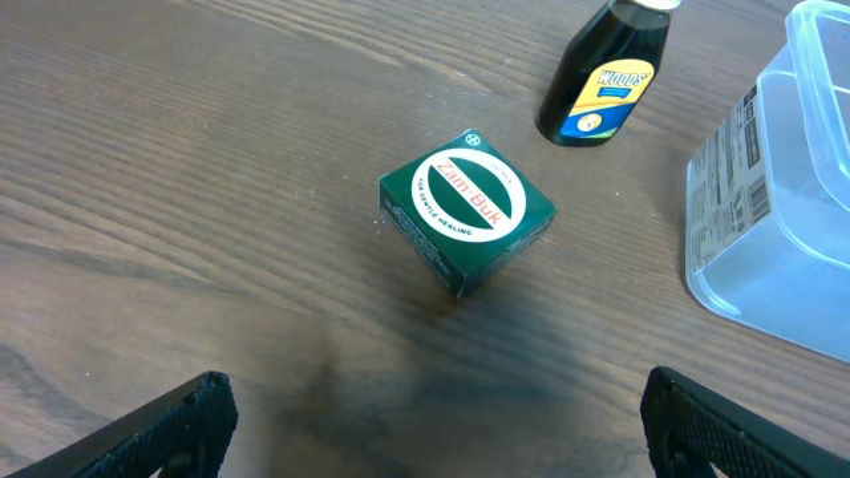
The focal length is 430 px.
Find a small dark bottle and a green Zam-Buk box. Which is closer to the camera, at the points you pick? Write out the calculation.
Small dark bottle: at (604, 80), depth ≈ 22.8 cm
Green Zam-Buk box: at (464, 211), depth ≈ 20.4 cm
Depths: 20.4 < 22.8
Closer: green Zam-Buk box
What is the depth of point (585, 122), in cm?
25.2
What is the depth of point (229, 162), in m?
0.233
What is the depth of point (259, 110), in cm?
25.5
